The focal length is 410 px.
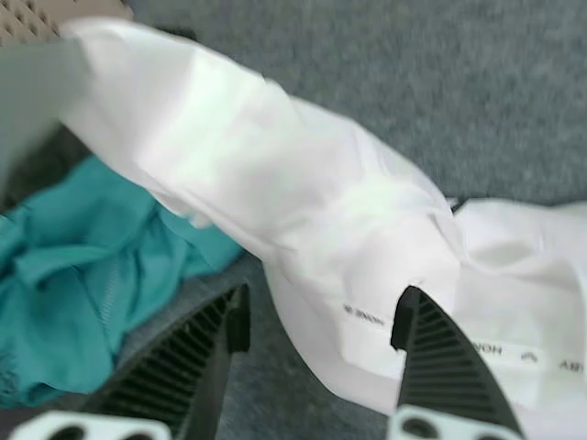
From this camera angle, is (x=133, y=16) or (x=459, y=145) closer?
(x=459, y=145)

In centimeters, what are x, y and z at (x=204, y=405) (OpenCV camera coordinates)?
(-2.0, 4.0, 9.0)

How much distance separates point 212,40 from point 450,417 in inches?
15.95

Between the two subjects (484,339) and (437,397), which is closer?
(437,397)

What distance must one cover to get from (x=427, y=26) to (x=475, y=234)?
17.7 cm

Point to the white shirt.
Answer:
(321, 211)

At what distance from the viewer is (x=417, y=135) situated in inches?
10.84

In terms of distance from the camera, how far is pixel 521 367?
0.197 m

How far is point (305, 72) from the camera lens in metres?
0.339

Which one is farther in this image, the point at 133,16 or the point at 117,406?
the point at 133,16

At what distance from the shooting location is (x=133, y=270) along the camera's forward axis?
0.279 m

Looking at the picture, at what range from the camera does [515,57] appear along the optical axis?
27.5cm

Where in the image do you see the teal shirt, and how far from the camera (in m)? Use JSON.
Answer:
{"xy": [83, 276], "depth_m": 0.281}

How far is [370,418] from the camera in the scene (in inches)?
8.39

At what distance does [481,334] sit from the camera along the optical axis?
0.203 meters

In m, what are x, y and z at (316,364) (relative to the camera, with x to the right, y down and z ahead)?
(0.010, 0.079, 0.227)

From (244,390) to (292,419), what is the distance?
0.034m

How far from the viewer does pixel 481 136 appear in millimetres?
258

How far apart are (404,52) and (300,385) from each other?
0.244 metres
